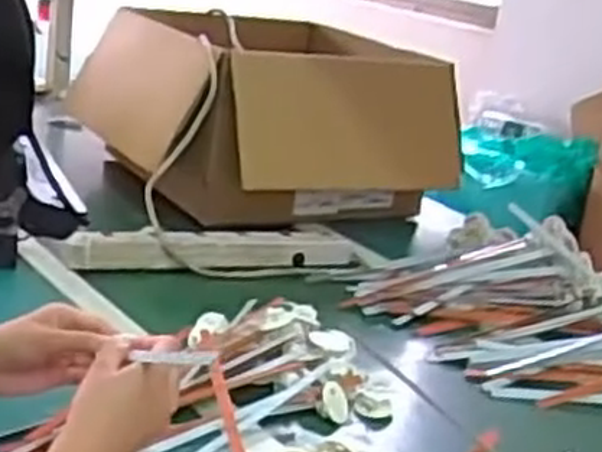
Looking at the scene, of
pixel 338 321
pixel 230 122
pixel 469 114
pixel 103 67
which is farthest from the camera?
pixel 469 114

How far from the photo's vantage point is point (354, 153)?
4.747 feet

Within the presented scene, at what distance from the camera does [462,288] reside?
1.253 meters

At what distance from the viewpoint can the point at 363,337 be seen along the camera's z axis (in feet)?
3.861

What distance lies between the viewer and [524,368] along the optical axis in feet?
3.604

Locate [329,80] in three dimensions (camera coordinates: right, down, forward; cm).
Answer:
(3.9, -19.8, 138.6)

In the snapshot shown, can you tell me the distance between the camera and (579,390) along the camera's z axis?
1.060 meters

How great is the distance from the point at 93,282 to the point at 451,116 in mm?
588

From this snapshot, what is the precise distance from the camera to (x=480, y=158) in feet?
8.400

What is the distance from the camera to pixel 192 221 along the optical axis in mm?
1364

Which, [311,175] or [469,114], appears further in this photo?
[469,114]

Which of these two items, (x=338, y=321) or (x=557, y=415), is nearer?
(x=557, y=415)

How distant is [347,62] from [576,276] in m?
0.417

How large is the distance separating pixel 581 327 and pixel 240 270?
1.331ft

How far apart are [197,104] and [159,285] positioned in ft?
0.814

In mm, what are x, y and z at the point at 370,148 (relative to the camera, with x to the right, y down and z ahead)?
(98, -111, 1454)

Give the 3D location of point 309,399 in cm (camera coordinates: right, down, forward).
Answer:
(0.8, 16.1, 94.6)

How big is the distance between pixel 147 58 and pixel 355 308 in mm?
440

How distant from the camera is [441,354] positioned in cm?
112.9

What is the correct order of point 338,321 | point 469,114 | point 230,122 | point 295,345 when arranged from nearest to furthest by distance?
point 295,345 < point 338,321 < point 230,122 < point 469,114

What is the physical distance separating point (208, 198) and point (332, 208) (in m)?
0.199

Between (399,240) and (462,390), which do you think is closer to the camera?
(462,390)

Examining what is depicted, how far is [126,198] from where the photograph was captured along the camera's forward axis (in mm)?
1627
